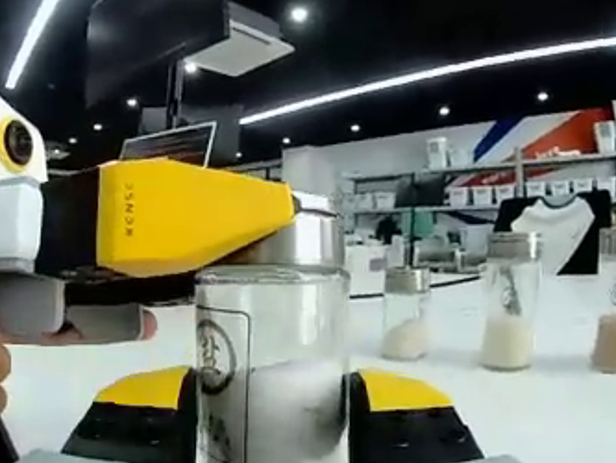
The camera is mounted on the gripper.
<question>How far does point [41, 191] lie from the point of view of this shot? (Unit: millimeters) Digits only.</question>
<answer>85</answer>
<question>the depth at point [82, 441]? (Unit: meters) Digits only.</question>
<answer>0.062</answer>
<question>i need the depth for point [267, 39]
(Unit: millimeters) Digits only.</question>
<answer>3021</answer>
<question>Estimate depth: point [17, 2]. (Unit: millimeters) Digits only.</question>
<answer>2456</answer>
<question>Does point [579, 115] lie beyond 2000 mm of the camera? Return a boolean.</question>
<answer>True</answer>
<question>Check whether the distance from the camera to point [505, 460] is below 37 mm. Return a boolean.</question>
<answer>False</answer>
